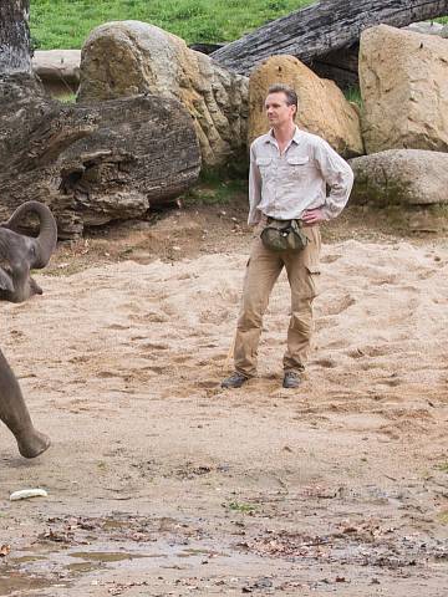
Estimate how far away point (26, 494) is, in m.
15.441
